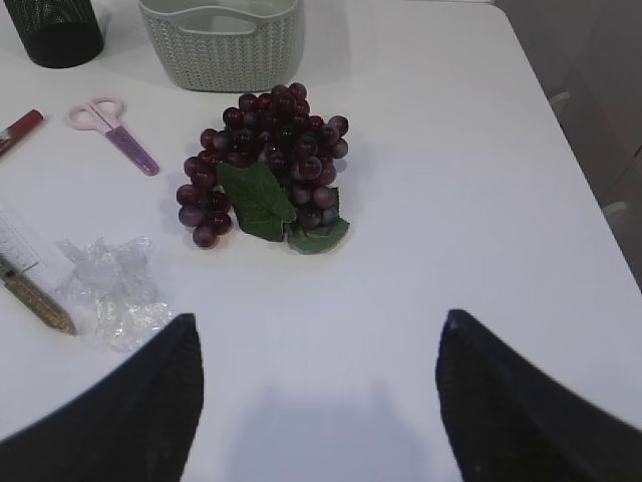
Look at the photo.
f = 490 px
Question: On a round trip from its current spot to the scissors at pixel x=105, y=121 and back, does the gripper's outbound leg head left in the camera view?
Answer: yes

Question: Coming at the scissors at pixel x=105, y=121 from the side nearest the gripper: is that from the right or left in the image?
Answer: right

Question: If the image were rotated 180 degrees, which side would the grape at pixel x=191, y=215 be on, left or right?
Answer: right

